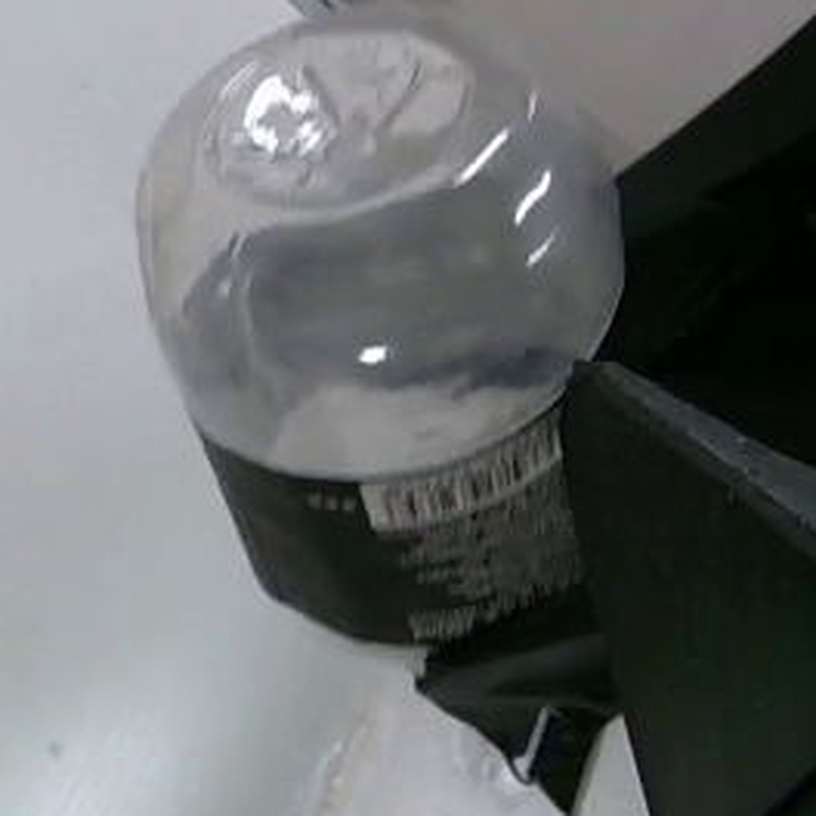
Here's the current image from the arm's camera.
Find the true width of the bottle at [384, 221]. 2.3 inches
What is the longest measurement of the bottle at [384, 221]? 3.4 inches
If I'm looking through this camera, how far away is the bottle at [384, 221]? 5.5 inches
